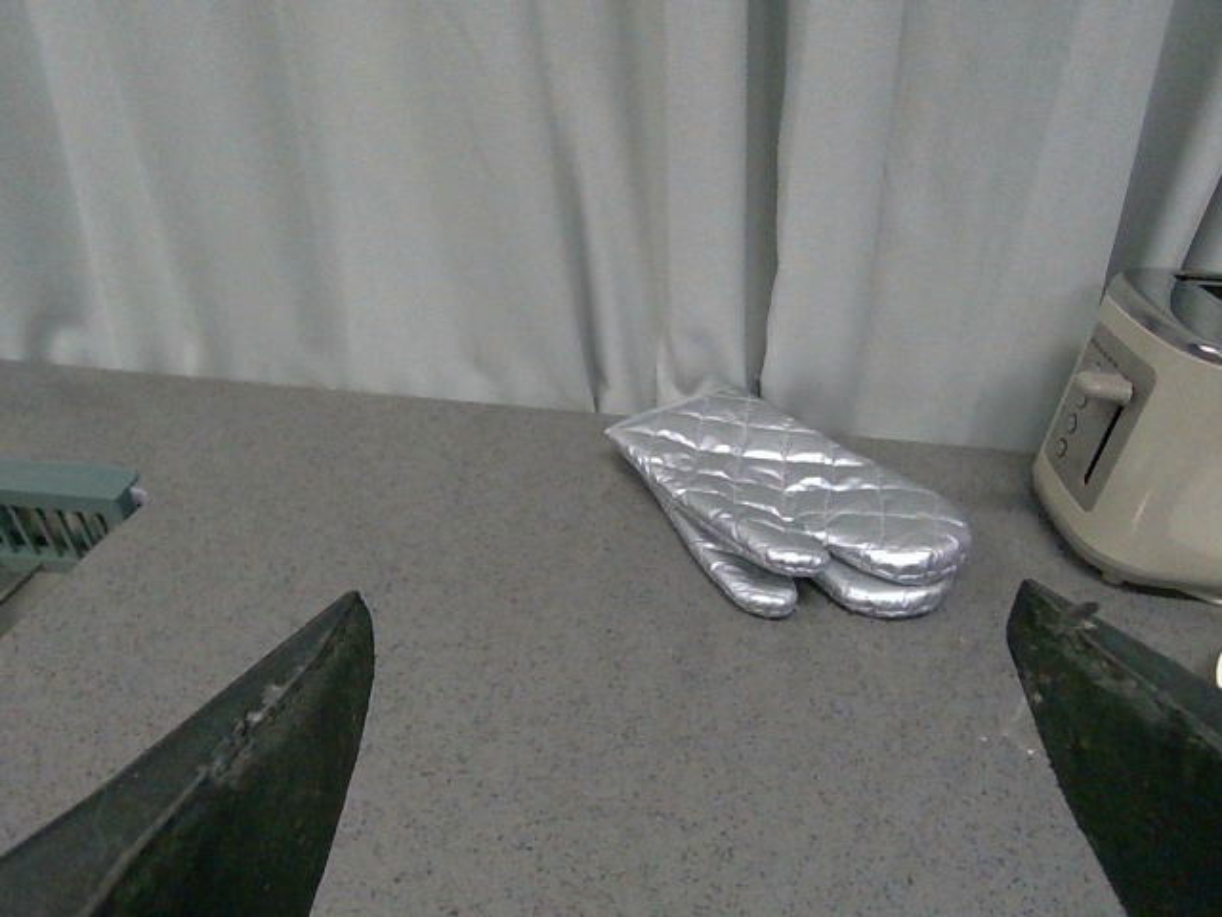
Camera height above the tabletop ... 355 mm.
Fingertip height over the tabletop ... 284 mm.
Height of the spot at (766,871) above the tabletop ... 0 mm.
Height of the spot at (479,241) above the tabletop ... 158 mm.
